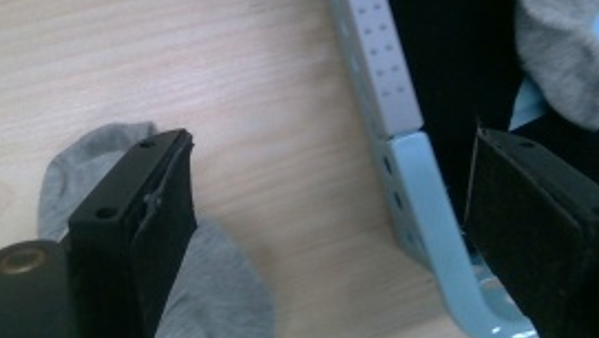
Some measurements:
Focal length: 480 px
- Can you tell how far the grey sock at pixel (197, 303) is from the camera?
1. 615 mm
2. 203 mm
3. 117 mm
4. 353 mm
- 2. 203 mm
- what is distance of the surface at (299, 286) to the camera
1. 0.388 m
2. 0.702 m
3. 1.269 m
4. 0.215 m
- 4. 0.215 m
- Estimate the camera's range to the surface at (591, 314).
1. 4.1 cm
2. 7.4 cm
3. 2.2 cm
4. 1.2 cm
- 2. 7.4 cm
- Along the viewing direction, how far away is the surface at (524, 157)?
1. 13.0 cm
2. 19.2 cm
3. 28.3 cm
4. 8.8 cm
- 4. 8.8 cm
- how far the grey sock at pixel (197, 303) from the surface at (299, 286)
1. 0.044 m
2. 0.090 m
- 1. 0.044 m
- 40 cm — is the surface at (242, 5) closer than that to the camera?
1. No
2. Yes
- 2. Yes
